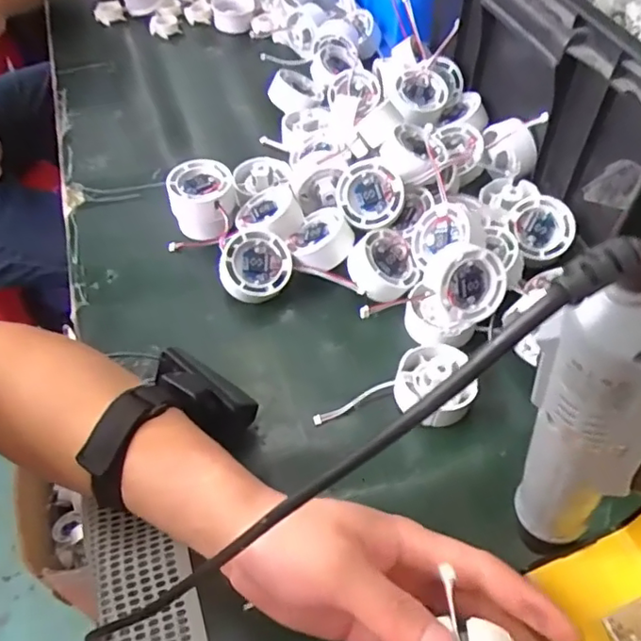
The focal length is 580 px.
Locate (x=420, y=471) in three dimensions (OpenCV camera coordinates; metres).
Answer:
(0.069, 0.105, 0.404)

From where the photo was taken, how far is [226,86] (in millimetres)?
764

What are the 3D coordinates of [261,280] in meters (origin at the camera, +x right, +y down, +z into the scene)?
(-0.046, -0.031, 0.451)

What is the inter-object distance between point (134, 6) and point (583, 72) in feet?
1.865

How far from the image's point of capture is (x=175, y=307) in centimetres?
45.8

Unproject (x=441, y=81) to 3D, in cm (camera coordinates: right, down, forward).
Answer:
(11.8, -23.3, 57.0)

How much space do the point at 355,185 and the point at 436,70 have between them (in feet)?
0.640

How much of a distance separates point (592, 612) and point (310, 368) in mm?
234

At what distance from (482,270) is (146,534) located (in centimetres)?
27.5

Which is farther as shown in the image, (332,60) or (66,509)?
(66,509)

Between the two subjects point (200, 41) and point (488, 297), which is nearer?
point (488, 297)

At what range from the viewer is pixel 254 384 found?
1.387 feet

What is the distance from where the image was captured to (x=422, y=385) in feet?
1.338

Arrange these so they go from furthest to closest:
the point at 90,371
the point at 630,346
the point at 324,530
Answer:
the point at 90,371
the point at 324,530
the point at 630,346

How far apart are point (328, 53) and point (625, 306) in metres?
0.568

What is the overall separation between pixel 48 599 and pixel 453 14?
1.080 m

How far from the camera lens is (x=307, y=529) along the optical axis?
0.251 meters

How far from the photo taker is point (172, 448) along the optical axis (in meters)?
0.308

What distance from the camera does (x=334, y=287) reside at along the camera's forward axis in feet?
1.537

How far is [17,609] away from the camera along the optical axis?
1.008m

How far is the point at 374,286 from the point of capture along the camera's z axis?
446 millimetres

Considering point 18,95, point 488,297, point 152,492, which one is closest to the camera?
point 152,492

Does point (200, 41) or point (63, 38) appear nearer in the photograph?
point (200, 41)
